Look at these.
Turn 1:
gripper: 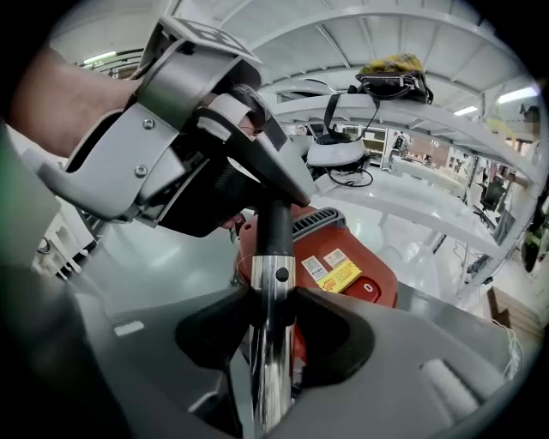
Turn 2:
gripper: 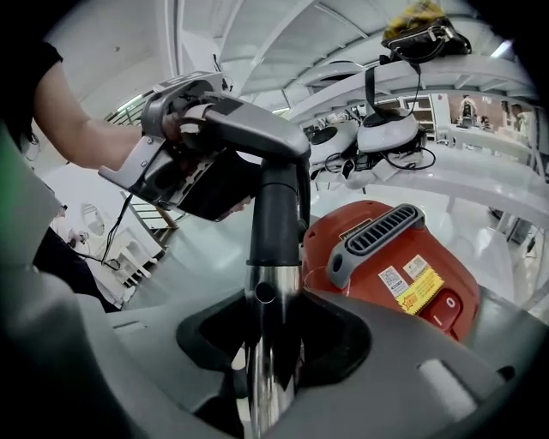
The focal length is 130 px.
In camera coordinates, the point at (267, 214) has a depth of 0.090 m.
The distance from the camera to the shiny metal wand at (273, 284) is 0.076 m.
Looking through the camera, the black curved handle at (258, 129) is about 0.069 m away.
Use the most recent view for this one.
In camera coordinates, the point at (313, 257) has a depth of 0.170 m.
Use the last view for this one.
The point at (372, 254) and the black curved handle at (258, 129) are 0.134 m apart.
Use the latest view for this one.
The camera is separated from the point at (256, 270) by 0.081 m.
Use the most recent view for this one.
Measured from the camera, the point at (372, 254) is 0.099 m away.
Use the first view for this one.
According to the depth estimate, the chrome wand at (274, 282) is 0.074 m from the camera.
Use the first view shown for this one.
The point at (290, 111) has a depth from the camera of 0.480 m.
